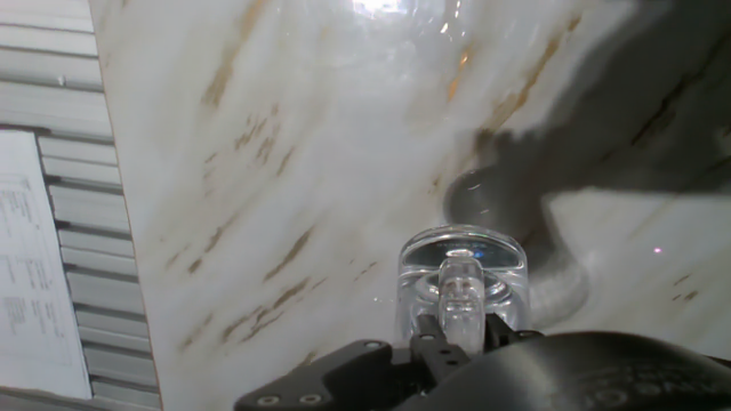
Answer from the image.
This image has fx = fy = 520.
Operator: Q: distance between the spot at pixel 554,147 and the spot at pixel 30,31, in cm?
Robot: 42.6 cm
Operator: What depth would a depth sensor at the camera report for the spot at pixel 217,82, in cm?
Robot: 40.6 cm
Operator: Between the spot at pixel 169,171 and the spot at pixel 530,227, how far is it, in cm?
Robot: 30.5 cm
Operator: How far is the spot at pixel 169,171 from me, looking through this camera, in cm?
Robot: 44.5 cm
